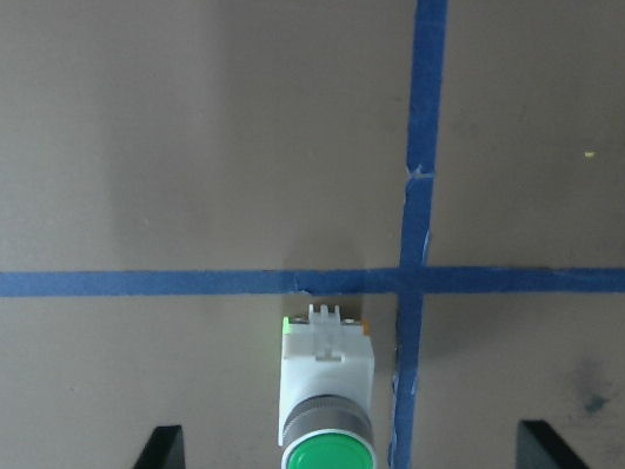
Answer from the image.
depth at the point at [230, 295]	201 mm
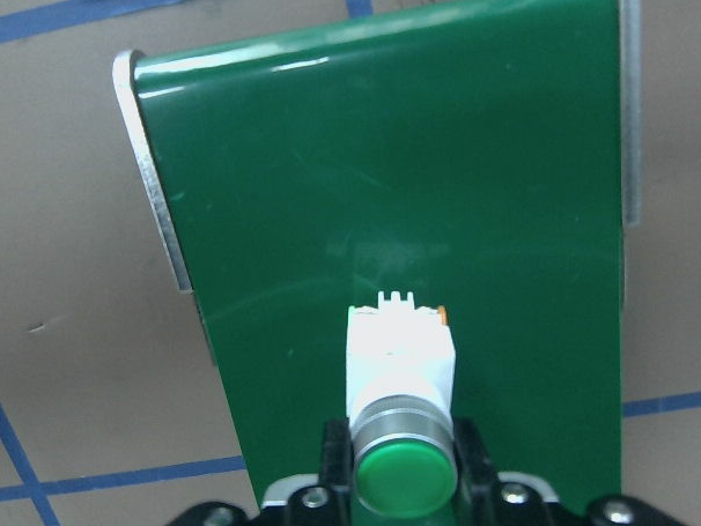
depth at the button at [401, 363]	151 mm
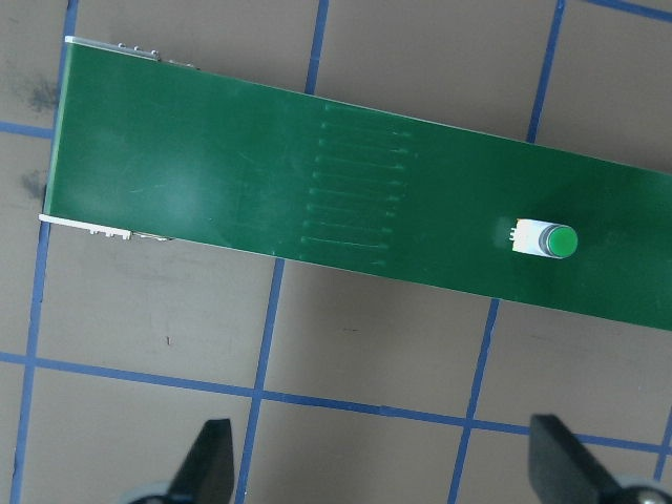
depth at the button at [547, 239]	416 mm
